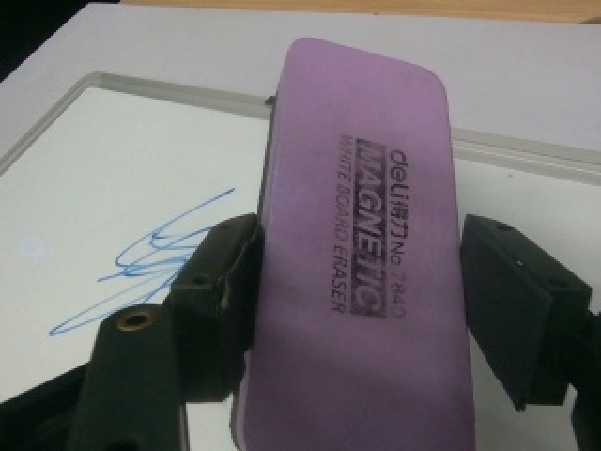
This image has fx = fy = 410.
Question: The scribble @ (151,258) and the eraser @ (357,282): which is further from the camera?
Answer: the scribble

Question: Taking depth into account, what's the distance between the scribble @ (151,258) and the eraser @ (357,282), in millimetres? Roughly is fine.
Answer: about 174 mm

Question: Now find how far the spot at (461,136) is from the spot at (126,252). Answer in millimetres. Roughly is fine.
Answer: about 196 mm

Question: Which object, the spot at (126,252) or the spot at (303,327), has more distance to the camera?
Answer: the spot at (126,252)

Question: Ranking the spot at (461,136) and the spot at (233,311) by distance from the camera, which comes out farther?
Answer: the spot at (461,136)

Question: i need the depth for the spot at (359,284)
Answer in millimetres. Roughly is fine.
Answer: about 87 mm

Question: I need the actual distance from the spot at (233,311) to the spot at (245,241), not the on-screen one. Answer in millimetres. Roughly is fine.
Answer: about 17 mm

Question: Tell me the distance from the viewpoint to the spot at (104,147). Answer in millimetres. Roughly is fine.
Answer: about 308 mm

